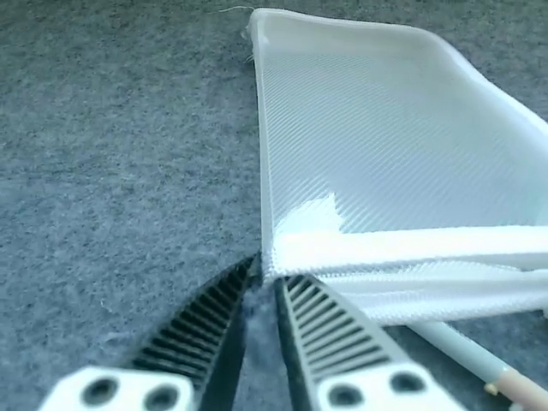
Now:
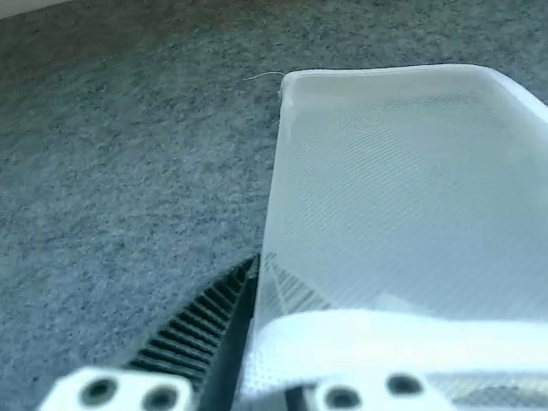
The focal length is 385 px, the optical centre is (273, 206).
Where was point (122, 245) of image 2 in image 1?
[131, 190]
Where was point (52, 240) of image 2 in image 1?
[59, 172]
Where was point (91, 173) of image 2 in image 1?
[105, 112]
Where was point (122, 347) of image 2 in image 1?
[121, 289]
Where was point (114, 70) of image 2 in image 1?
[140, 9]
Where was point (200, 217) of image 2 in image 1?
[213, 177]
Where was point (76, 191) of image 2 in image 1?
[89, 128]
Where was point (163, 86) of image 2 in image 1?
[191, 36]
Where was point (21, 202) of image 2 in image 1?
[30, 128]
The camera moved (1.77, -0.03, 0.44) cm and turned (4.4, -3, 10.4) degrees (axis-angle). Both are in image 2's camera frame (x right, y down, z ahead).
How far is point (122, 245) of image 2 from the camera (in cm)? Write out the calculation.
Same point in image 1: (131, 190)
Lens distortion: small
Corrected for the turn = (131, 190) rotated by (-4.4, 3, -10.4) degrees = (155, 243)
Parallax in x = 155 - 122 = 33 px
Pixels from centre = 155 - 273 = -118 px
Depth = (focal length * move right - pixels from centre * move ahead) / parallax = (385 * 1.77 - (-118) * 0.44) / 33 = (681.45 - (-51.92)) / 33 = 733.37 / 33 = 22.2 cm
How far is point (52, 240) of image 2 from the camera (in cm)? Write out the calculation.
Same point in image 1: (59, 172)
Lens distortion: small
Corrected for the turn = (59, 172) rotated by (-4.4, 3, -10.4) degrees = (85, 238)
Parallax in x = 85 - 52 = 33 px
Pixels from centre = 85 - 273 = -188 px
Depth = (focal length * move right - pixels from centre * move ahead) / parallax = (385 * 1.77 - (-188) * 0.44) / 33 = (681.45 - (-82.72)) / 33 = 764.17 / 33 = 23.2 cm
